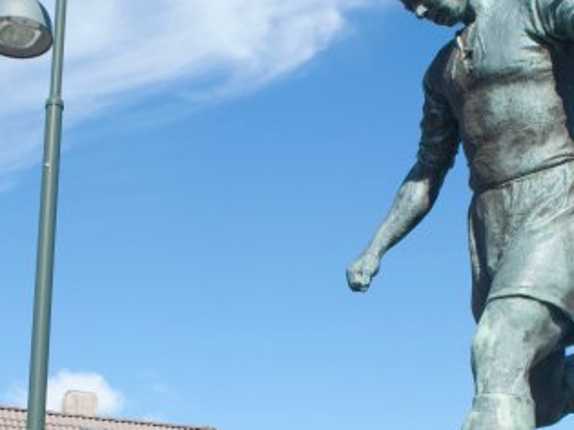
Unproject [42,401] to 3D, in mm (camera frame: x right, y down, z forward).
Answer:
(-1424, 1089, 7040)

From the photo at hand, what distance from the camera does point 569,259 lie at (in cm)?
412

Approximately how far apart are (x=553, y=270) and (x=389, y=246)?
3.20 feet

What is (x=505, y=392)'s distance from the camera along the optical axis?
387cm

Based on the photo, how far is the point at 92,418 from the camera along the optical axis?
2560 centimetres

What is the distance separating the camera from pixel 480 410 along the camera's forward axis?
3.85m

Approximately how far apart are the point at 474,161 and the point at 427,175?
1.84 feet

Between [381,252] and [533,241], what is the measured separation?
890mm

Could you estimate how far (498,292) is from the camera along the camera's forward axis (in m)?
4.08

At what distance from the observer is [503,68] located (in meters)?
4.33

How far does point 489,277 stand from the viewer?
439 cm

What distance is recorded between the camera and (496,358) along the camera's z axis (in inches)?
154

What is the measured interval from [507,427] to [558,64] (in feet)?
4.36

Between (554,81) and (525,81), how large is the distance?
0.34ft

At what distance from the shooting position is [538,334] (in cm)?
399

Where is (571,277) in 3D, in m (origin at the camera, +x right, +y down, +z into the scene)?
(0.95, 0.21, 4.10)

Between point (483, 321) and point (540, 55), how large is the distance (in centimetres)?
98

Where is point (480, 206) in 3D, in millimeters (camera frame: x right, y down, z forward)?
(697, -28, 4425)
